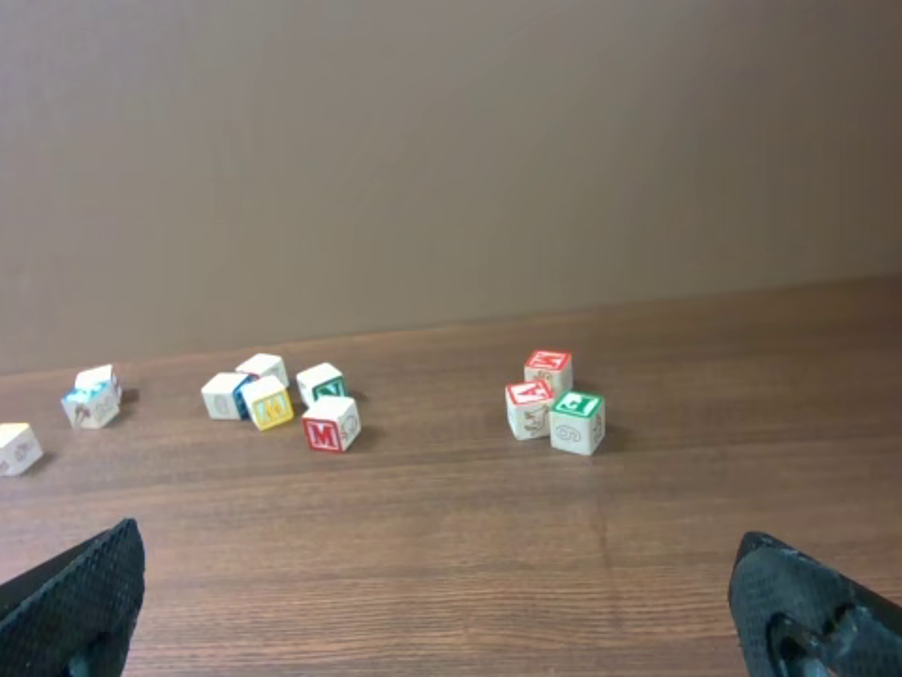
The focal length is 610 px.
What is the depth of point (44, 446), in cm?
52.3
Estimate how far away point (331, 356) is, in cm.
61.3
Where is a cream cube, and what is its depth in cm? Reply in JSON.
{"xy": [6, 448], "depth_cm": 47.8}
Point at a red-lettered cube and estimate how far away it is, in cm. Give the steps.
Position in the image: (549, 363)
Opposite edges: (525, 373), (572, 373)
Span in the image = 572 − 525 = 47 px
True span ≈ 3.6 cm
Depth = focal length × true span / span in the image = 610 × 3.6 / 47 = 46.7 cm
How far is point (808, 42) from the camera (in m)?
0.528
